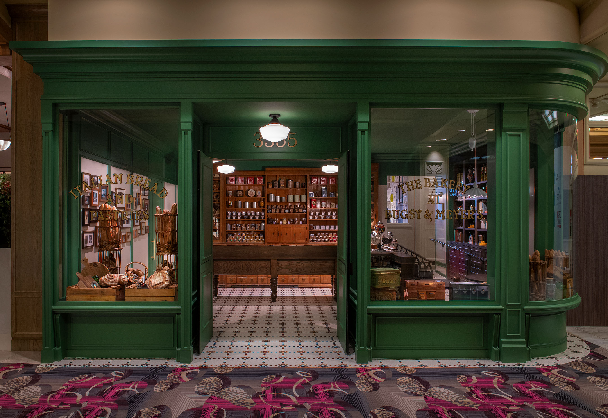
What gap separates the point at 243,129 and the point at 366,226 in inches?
77.3

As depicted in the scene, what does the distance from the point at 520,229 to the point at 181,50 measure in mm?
3930

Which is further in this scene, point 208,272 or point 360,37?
point 208,272

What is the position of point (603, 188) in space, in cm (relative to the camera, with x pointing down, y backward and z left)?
(-28, -461, -417)

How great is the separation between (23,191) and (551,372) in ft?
19.6

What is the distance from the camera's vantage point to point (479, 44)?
3.19 m

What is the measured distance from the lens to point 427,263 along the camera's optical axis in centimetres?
376

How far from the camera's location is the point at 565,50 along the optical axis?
3238 millimetres

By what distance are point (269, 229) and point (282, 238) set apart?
1.25 ft

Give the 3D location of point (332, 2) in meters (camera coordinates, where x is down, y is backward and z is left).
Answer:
(-2.17, -3.47, -0.30)

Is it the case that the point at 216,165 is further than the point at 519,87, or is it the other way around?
the point at 216,165

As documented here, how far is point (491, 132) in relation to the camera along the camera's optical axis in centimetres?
359

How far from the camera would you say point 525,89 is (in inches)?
136

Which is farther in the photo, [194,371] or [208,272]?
[208,272]

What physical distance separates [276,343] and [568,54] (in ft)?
14.4

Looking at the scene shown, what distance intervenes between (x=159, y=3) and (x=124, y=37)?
504 mm

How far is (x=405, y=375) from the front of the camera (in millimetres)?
3174

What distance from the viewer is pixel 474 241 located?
3.69 m

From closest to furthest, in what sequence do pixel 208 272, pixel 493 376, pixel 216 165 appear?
pixel 493 376 → pixel 208 272 → pixel 216 165

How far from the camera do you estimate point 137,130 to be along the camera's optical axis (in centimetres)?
388

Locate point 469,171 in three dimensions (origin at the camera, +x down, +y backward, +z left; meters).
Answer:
(-0.42, -3.68, -1.84)

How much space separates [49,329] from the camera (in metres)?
3.45

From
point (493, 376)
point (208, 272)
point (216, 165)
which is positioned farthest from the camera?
point (216, 165)
